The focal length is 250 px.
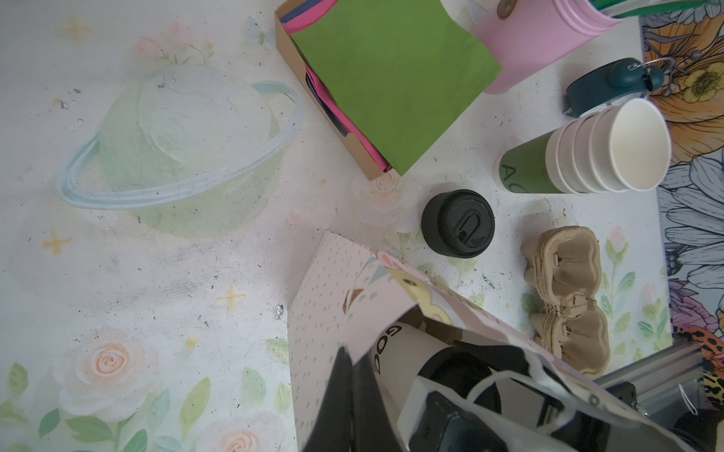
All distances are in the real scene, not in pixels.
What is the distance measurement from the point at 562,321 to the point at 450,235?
23.2 cm

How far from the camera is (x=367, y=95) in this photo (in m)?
0.309

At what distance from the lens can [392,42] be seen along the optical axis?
320mm

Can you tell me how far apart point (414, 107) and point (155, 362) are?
418mm

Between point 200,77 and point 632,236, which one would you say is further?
point 632,236

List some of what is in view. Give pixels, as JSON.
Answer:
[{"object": "lettered cup", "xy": [407, 352]}]

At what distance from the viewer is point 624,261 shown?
1.568 ft

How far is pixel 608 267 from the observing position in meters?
0.468

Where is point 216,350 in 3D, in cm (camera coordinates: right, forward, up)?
(-16.6, 30.9, -15.1)

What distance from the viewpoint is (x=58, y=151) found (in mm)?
273

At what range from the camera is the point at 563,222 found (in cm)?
44.2

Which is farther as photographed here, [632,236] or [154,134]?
[632,236]

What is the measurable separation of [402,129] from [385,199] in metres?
0.093

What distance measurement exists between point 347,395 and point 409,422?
8.5 centimetres

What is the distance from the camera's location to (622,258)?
1.564 ft

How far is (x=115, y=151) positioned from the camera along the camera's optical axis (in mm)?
286

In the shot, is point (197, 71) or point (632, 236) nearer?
point (197, 71)

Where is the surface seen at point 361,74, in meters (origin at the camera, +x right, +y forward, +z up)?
(0.011, 0.310, 0.163)
